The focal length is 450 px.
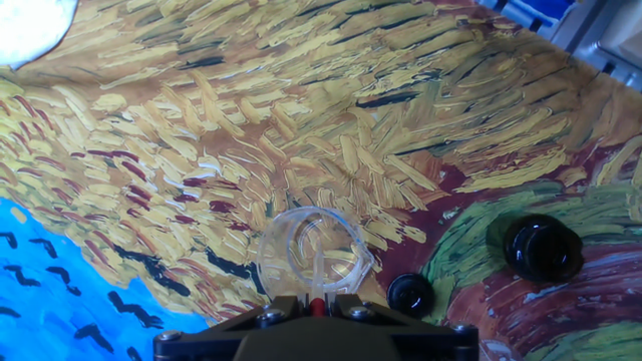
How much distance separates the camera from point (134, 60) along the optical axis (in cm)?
49.0

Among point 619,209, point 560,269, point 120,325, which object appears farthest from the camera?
point 120,325

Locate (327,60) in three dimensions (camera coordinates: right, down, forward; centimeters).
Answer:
(0.3, -11.9, 46.6)

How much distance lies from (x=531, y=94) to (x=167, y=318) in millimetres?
430

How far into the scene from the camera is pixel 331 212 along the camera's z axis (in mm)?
456

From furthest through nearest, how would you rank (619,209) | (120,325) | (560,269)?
(120,325)
(619,209)
(560,269)

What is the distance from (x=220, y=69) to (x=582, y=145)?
36.7 centimetres

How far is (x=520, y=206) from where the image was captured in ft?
1.431

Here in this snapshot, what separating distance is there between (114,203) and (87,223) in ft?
0.123

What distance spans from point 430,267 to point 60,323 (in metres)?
0.396

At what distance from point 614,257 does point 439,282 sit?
0.161 meters

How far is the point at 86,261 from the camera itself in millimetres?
489

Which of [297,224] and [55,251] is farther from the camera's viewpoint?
[55,251]

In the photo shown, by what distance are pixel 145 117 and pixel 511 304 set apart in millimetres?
416

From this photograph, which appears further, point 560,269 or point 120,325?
point 120,325

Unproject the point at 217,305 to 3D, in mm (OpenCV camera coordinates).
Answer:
(-110, 133, 468)

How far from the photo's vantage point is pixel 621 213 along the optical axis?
42.5cm

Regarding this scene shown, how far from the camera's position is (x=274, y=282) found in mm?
460

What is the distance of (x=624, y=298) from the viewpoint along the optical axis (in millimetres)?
421

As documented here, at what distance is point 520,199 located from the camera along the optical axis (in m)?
0.437

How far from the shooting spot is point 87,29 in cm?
49.7

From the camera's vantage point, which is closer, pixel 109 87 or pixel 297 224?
pixel 297 224

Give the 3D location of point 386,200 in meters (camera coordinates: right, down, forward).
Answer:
(0.062, 0.024, 0.452)
